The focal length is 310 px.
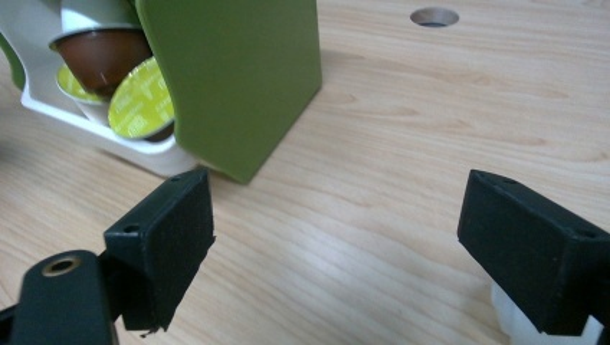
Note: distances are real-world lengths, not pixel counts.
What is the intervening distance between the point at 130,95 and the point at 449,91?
0.227 meters

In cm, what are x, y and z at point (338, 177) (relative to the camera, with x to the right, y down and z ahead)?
(2.2, 0.4, 20.5)

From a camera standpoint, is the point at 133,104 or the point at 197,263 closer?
the point at 197,263

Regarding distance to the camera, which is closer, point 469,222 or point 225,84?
point 469,222

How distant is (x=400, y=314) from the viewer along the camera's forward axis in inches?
5.81

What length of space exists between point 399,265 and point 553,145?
138mm

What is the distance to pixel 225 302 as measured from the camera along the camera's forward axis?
6.27 inches

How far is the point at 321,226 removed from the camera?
18.3 cm

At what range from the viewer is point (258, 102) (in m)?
0.189

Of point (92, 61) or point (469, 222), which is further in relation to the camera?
point (92, 61)

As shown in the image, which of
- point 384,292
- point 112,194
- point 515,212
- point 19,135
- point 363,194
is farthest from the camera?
point 19,135

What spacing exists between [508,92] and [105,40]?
0.277 m

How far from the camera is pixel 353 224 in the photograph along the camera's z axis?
0.594ft

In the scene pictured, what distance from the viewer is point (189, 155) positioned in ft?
0.511

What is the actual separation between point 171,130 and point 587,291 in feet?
0.516

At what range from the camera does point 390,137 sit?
224 millimetres

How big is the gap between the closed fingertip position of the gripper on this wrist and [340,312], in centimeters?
7.3

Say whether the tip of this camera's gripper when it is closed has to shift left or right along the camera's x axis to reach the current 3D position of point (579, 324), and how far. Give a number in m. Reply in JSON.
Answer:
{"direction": "right", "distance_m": 0.049}

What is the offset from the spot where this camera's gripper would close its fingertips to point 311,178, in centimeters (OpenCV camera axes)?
(-0.4, -0.2, 9.4)

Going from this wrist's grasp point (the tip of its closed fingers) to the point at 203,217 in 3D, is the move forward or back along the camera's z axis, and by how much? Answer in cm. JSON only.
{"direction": "back", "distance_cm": 2.6}

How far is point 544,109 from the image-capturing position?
0.741 feet

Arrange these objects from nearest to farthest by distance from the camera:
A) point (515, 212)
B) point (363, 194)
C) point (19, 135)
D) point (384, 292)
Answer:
point (515, 212)
point (384, 292)
point (363, 194)
point (19, 135)

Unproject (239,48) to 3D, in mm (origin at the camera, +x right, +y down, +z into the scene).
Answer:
(-33, -64, 160)

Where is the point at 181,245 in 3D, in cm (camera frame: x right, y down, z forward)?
(-3.0, 1.8, 7.5)

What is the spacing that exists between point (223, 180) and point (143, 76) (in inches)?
3.16

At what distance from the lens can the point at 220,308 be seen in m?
0.157

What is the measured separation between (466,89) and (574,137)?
0.078 m
